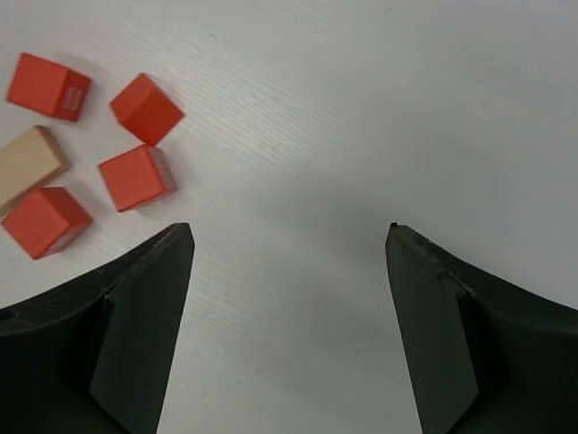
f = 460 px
Want the small red cube @ (45, 223) closer to the image centre? Push it from which side, left or right?

Left

With the camera held level facing south, which way from centre lies the tan block @ (32, 159), east or west?

East

If a printed copy of the photo were rotated by 180 degrees twice, where would the tan block @ (32, 159) be, right or left?

Left

